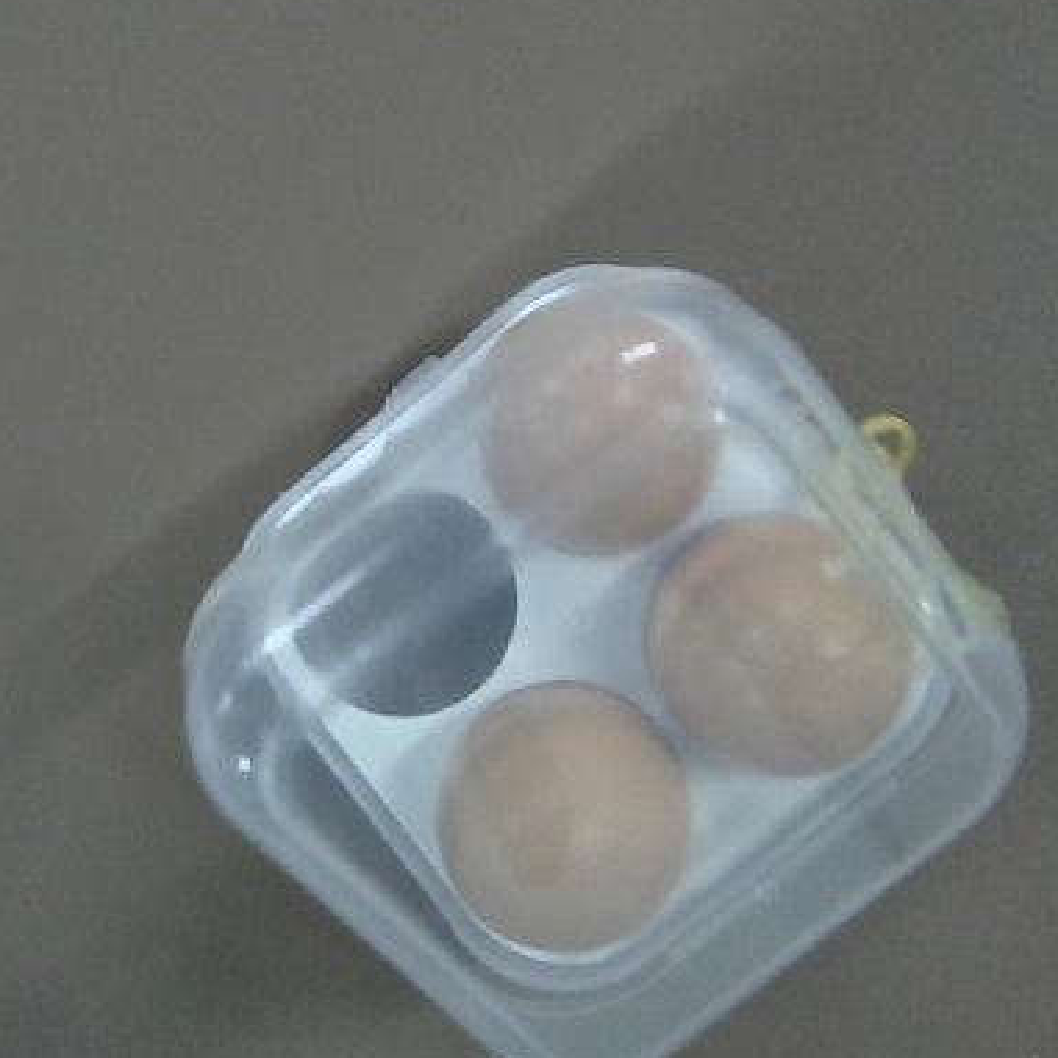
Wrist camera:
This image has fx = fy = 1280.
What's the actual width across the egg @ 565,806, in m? I'd put it at 0.041 metres.
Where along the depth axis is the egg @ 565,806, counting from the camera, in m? I'd estimate 0.205 metres.
